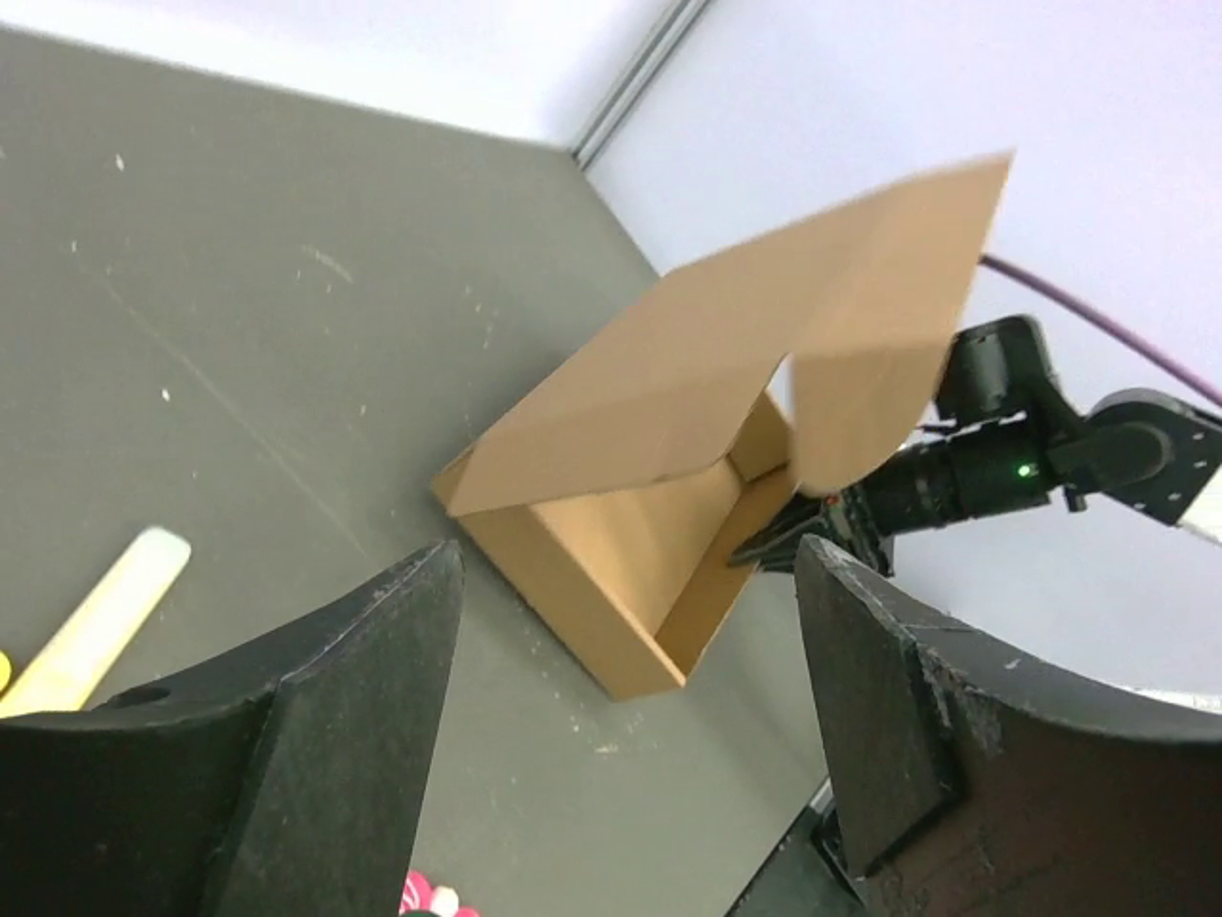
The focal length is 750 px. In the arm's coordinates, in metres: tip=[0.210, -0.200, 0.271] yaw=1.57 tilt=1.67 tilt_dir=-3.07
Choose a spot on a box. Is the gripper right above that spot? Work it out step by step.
Box: pixel (621, 516)
Spot straight below the gripper: (245, 894)
Offset right in the picture ≈ 0.172 m
Offset up in the picture ≈ 0.289 m
Picture right, in the arm's axes = (cos(yaw), sin(yaw)) = (cos(1.57), sin(1.57)) = (0.001, 1.000)
Picture up, in the arm's axes = (-sin(yaw), cos(yaw)) = (-1.000, 0.001)
Move = offset right · picture right + offset up · picture up = 0.172 · (0.001, 1.000) + 0.289 · (-1.000, 0.001) = (-0.289, 0.172) m
Target = tip + move = (0.210, -0.200) + (-0.289, 0.172) = (-0.079, -0.028) m
Length of the move = √((-0.289)² + 0.172²) = 0.336 m
Lined up (within 0.02 m)? 0.336 ≥ 0.02, so no
